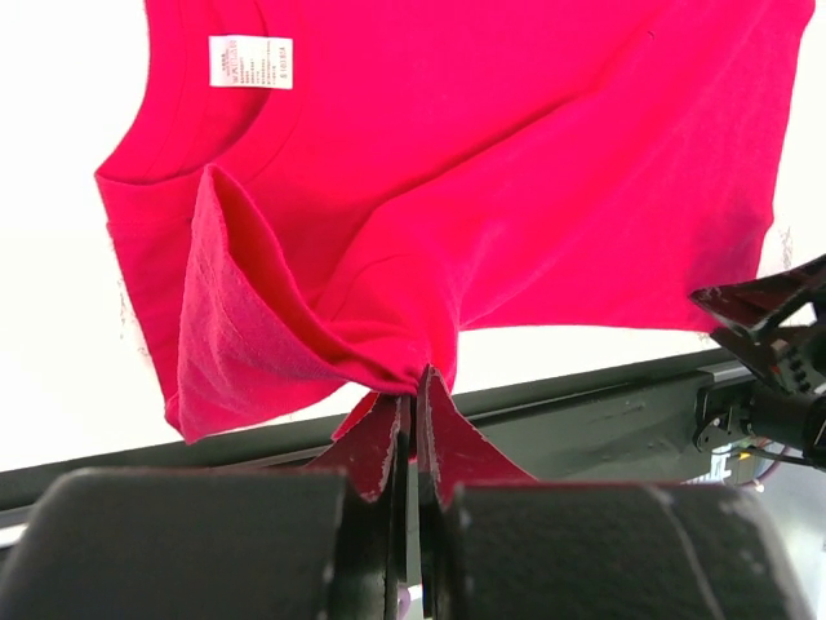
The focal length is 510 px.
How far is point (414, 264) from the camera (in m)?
0.302
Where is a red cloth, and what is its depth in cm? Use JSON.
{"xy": [471, 164], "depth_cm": 33.2}
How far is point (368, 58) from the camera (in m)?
0.289
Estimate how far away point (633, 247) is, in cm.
42.9
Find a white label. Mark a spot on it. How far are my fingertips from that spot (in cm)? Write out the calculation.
Where the fingertips would meet: pixel (414, 375), depth ≈ 14.9 cm
White label: pixel (245, 61), depth ≈ 26.0 cm
Ahead = object depth - fingertip depth = 26.0 - 14.9 = 11.1 cm
Right of the fingertips ≈ -8.9 cm
Down from the fingertips ≈ -14.9 cm
Straight-line distance = √(ahead² + right² + down²) = √(11.1² + (-8.9)² + (-14.9)²) = 20.6 cm
